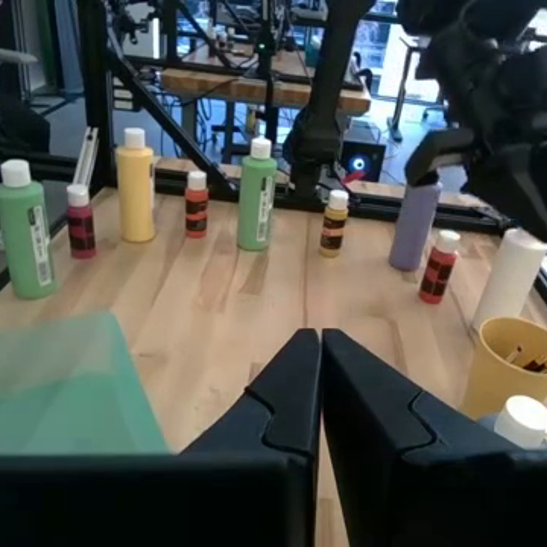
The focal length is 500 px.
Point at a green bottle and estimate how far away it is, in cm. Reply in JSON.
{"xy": [20, 202], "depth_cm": 53.5}
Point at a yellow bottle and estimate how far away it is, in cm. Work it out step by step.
Position in the image: (135, 157)
Opposite edges: (133, 128), (137, 242)
Span in pixels = √((137 - 133)² + (242 - 128)²) = 114 px
Physical span ≈ 16.3 cm
Depth = focal length · physical span / span in pixels = 500 · 16.3 / 114 = 71.5 cm
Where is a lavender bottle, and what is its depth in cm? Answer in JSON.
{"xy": [409, 222], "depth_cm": 71.1}
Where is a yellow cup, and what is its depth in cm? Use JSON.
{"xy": [500, 380], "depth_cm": 43.3}
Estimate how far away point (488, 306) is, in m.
0.61
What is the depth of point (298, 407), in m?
0.07
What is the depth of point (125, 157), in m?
0.66
